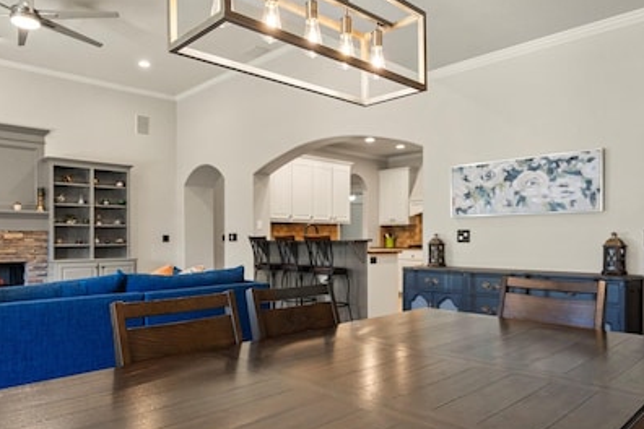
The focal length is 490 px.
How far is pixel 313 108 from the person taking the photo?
564 centimetres

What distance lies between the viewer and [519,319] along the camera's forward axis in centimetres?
231

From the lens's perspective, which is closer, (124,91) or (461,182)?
(461,182)

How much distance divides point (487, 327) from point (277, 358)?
101cm

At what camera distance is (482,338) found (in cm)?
186

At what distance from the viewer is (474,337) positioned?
1890 mm

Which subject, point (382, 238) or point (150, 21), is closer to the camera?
point (150, 21)

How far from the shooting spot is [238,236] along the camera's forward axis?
639cm

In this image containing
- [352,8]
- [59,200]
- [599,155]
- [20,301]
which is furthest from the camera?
[59,200]

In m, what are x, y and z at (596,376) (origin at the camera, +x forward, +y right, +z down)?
(1.39, 0.76, 0.46)

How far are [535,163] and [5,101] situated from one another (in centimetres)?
605

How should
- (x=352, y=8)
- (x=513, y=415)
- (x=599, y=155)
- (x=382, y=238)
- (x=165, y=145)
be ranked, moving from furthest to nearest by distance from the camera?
(x=382, y=238) → (x=165, y=145) → (x=599, y=155) → (x=352, y=8) → (x=513, y=415)

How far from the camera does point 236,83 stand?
6.53m

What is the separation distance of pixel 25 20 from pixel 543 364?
14.0 ft

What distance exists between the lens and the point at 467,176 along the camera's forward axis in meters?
4.61

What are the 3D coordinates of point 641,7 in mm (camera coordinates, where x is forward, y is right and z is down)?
(3791, 2256, -1462)

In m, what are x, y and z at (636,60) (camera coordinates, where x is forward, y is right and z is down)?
(3.86, 2.28, -1.11)

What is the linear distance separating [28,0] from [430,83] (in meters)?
3.53

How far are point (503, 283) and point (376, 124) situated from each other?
9.91ft

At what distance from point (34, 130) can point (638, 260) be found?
6.65m

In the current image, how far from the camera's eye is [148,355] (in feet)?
4.90

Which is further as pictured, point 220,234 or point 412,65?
point 220,234

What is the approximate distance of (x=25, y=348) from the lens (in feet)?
7.88
